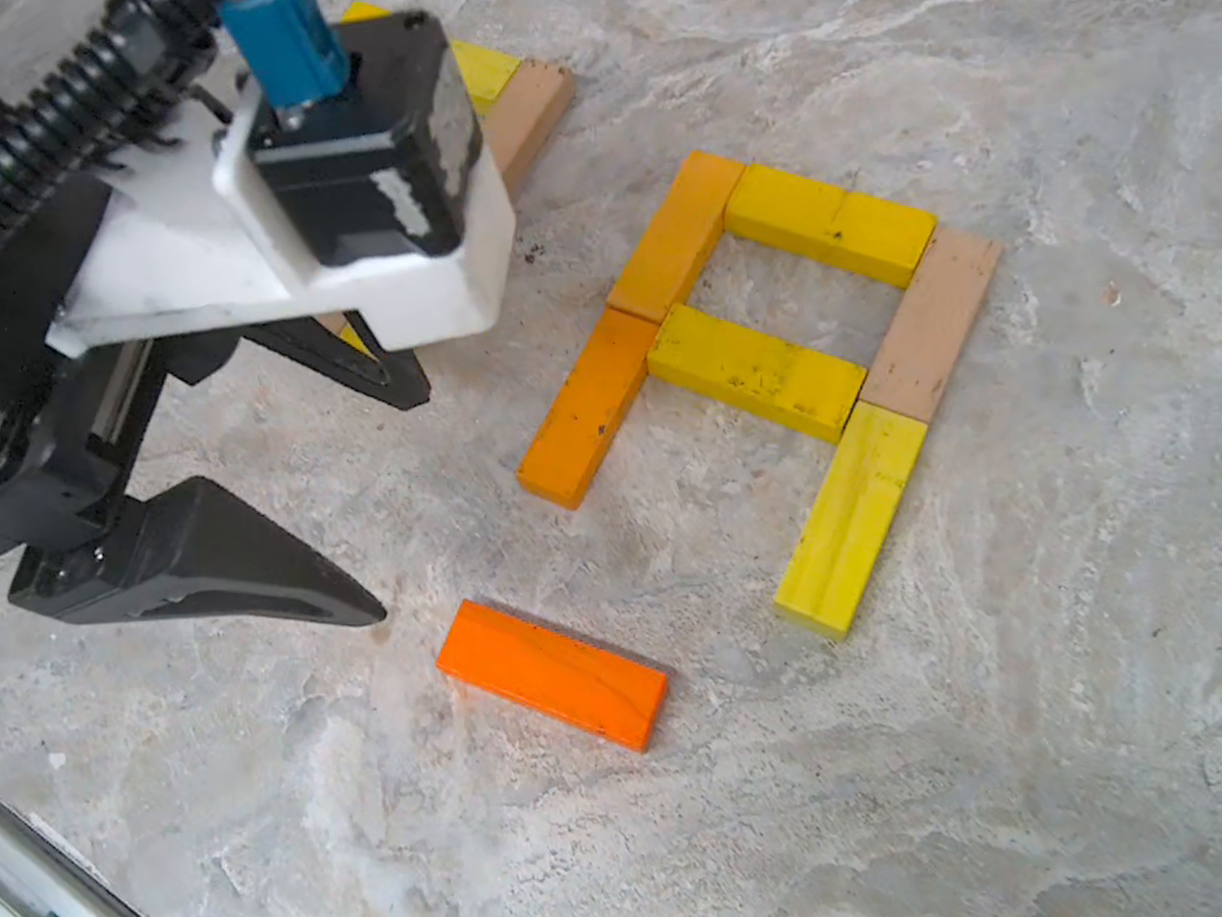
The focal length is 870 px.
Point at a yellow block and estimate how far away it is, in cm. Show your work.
Position in the image: (715, 355)
Edges: (656, 338), (853, 406)
Span in pixels = sqrt((853 - 656)^2 + (406 - 338)^2) = 208 px
Real span: about 8.9 cm
Distance = focal length * real span / span in pixels = 870 * 8.9 / 208 = 37.2 cm
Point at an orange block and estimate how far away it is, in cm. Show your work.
Position in the image: (507, 653)
Edges: (451, 632), (656, 713)
Span in pixels = sqrt((656 - 451)^2 + (713 - 632)^2) = 220 px
Real span: about 8.7 cm
Distance = focal length * real span / span in pixels = 870 * 8.7 / 220 = 34.4 cm
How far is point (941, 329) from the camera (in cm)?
36.8
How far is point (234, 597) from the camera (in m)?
0.215
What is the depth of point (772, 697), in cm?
33.4
